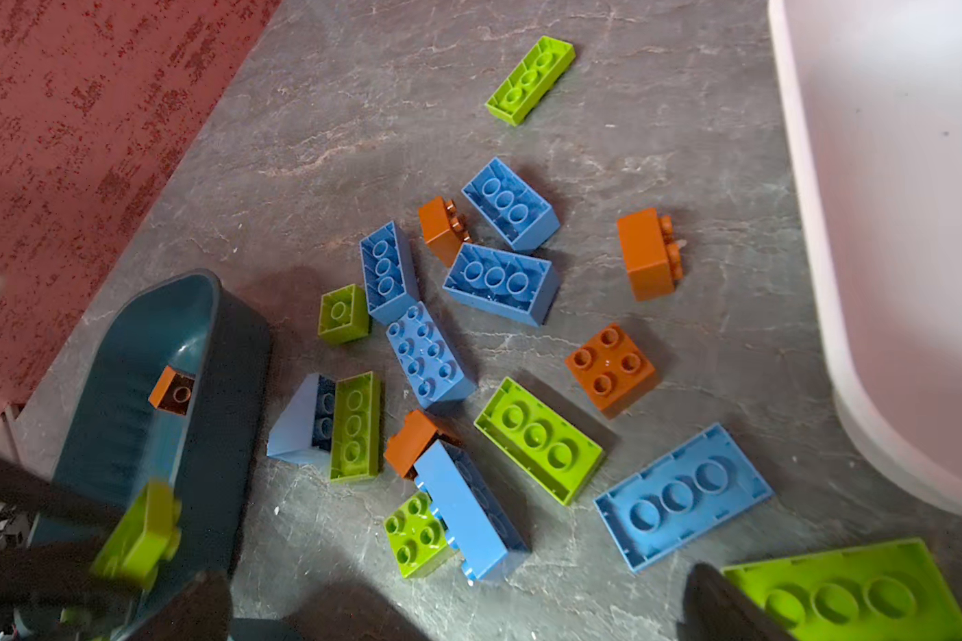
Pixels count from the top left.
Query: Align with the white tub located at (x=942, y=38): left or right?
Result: right
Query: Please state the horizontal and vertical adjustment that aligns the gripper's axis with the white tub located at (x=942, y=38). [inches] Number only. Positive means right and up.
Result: (+9.3, +4.2)
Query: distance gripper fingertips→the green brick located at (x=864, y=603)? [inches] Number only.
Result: 6.5
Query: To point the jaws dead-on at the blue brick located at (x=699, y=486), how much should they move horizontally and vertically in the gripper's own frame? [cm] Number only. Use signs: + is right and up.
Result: (+10.9, -5.5)
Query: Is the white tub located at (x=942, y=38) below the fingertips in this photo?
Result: no
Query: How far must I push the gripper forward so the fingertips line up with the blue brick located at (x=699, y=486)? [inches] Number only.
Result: 3.3
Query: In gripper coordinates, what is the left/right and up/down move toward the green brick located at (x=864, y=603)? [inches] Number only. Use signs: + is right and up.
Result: (+5.8, -2.5)
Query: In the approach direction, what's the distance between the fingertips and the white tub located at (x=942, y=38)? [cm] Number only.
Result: 18.8
